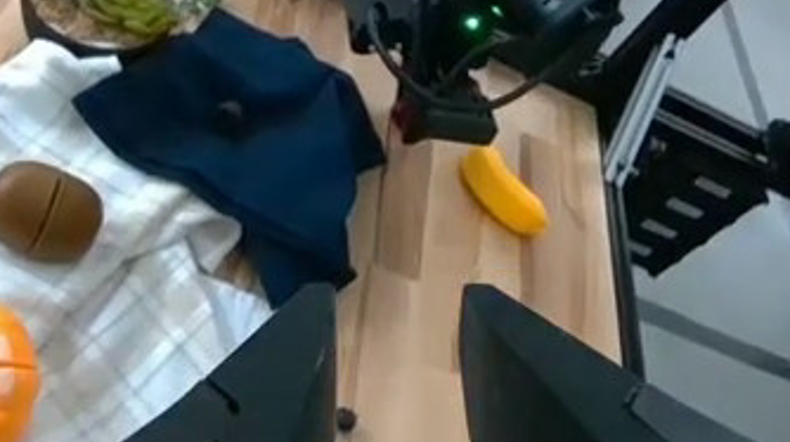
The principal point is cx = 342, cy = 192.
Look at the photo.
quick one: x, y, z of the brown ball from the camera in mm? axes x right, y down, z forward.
-168, 7, 425
